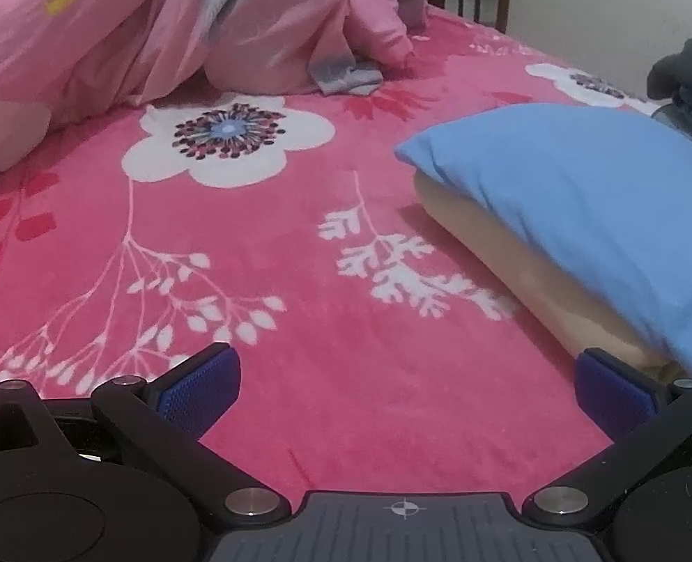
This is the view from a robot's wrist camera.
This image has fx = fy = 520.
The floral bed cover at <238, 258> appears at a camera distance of 380 mm.
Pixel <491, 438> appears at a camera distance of 254 mm.
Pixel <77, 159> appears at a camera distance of 523 mm.
